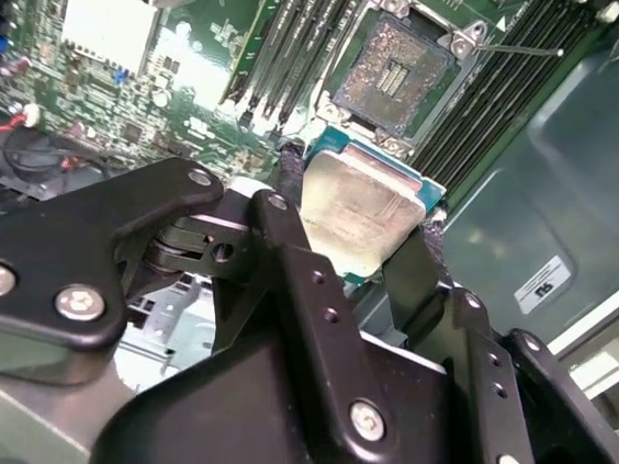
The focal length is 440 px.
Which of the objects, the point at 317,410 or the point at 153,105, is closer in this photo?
the point at 317,410

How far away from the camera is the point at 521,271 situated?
0.742 feet

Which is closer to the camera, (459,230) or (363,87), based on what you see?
(363,87)

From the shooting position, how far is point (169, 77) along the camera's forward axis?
0.272 metres

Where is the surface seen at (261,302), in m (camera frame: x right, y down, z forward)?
(-0.010, 0.014, 0.089)

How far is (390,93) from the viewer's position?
0.268 m

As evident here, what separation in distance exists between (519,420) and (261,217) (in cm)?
6.7

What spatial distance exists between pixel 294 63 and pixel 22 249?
0.732ft

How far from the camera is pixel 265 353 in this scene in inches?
2.87

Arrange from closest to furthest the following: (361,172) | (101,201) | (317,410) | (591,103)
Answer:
(317,410) → (101,201) → (361,172) → (591,103)

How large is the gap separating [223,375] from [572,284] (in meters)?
0.183

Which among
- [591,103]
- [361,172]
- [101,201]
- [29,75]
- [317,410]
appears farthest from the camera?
[29,75]

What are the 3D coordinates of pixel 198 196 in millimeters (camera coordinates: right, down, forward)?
(-25, -8, 99)

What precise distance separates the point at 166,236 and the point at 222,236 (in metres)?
0.012

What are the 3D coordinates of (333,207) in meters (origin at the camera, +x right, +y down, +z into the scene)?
(0.008, -0.008, 0.142)

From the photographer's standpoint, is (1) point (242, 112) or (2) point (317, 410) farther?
(1) point (242, 112)

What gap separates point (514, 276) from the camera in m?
0.229

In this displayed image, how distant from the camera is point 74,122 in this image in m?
0.291

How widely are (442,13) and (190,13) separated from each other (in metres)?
0.143

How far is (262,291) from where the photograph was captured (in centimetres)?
8.9

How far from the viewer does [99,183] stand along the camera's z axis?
8.7cm

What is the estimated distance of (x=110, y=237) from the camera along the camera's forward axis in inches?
2.98

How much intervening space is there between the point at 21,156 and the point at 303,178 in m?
0.253
